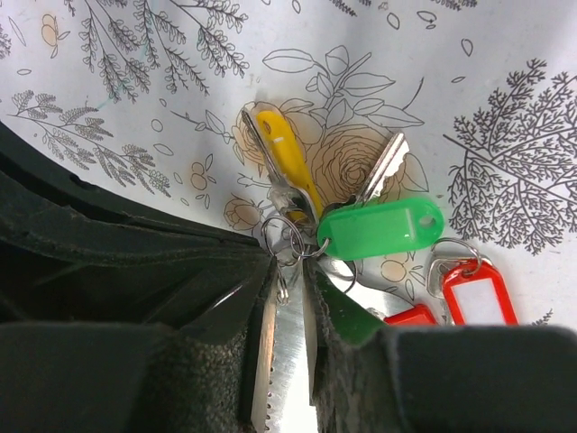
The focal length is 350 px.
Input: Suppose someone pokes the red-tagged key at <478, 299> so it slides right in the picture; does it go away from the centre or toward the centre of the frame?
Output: away from the centre
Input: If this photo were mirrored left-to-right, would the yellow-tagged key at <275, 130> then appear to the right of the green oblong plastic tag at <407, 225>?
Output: yes
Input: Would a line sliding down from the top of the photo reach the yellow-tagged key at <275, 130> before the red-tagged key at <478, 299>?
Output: yes
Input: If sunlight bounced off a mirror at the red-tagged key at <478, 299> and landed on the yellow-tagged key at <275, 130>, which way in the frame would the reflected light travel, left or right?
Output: left
